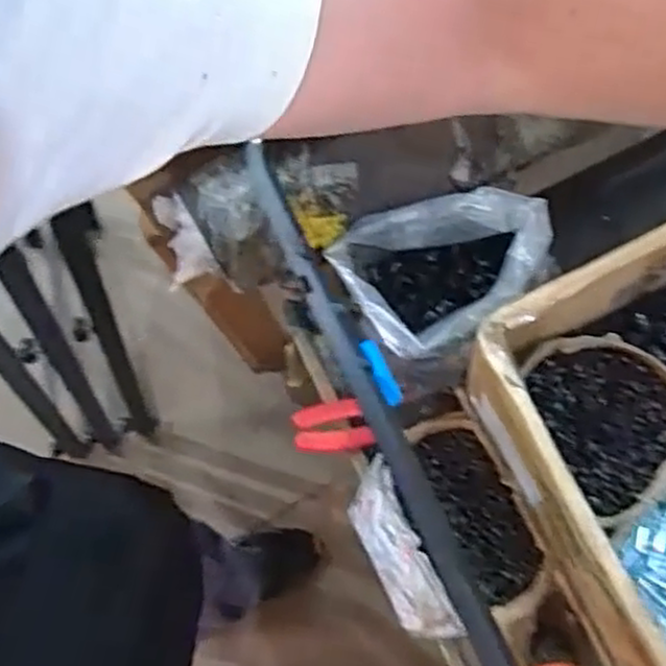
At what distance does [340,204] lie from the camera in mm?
658

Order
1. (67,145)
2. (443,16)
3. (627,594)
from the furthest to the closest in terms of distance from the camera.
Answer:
(627,594)
(443,16)
(67,145)

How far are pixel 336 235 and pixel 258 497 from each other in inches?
33.84

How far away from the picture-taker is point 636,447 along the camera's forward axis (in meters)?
0.652

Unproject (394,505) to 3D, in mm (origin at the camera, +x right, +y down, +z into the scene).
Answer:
(55, 146, 663)

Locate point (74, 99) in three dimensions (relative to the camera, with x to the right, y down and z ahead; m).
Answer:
(-0.066, -0.061, 0.205)

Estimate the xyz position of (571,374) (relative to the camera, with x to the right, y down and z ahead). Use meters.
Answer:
(0.220, 0.037, 0.678)

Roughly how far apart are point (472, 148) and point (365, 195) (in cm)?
10.3

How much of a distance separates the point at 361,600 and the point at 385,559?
70.3 centimetres

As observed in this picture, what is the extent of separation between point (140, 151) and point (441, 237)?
1.597 feet

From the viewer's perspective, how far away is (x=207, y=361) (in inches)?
60.41

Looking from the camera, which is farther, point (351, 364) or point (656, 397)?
point (656, 397)

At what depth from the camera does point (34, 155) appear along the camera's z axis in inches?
8.41

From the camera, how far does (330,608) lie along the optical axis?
4.409 ft

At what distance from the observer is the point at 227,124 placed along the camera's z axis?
0.224 m

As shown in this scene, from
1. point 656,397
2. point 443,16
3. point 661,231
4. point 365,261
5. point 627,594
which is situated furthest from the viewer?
point 365,261

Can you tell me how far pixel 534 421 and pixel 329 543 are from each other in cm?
88.9

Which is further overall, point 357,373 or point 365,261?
point 365,261

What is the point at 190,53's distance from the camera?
0.206m

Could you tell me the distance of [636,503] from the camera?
0.627 m

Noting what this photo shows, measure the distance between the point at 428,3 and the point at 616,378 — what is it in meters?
0.506

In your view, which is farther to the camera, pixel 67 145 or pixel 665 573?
pixel 665 573

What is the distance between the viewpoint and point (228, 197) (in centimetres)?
64.6
